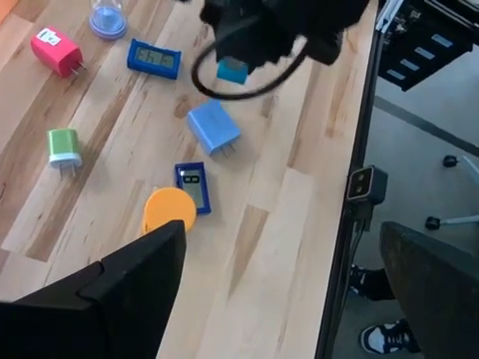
- Quick one: fingertip distance to the red block at (56, 52)? Roughly is fine.
- Around 0.36 m to the red block at (56, 52).
- By how much, and which way, is the green block at (64, 148) off to the side of the gripper? Roughly is fine.
- That's 0.20 m to the left.
- How far ahead of the fingertips, along the approach axis, is the orange roll? Roughly is fine.
- Around 0.16 m to go.
- Determine if the end effector, advanced 0.5 m along its pointing direction, would still be short of the green block at (64, 148). Reply YES or NO.
- NO.
- In order to align with the orange roll, should the arm translate left or right?
- Left, as far as I can tell.
